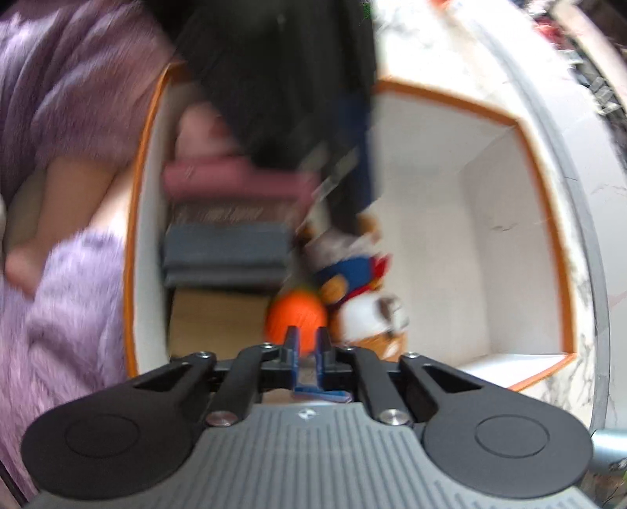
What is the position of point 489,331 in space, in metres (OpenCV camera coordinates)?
(0.220, 0.083, 0.299)

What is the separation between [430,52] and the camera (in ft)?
1.44

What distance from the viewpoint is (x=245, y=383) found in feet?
0.23

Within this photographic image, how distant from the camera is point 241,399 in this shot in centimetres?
6.3

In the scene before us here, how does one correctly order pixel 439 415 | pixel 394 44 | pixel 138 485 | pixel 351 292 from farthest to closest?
1. pixel 394 44
2. pixel 351 292
3. pixel 439 415
4. pixel 138 485

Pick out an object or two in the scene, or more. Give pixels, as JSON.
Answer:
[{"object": "orange knitted ball", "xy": [296, 313]}]

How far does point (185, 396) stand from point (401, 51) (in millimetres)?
593

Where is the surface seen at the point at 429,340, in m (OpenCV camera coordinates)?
(0.130, 0.082, 0.286)

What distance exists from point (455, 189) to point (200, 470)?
1.243 feet

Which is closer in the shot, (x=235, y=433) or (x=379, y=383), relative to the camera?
(x=235, y=433)

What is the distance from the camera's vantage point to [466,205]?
32.7 cm

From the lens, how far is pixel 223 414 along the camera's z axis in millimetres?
56

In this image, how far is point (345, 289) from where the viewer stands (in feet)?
0.78

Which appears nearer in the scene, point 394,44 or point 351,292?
point 351,292

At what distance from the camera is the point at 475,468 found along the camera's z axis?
34 mm

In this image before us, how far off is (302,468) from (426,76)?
1.850 ft

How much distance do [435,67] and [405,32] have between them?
115 millimetres

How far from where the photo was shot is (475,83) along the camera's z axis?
1.451 ft
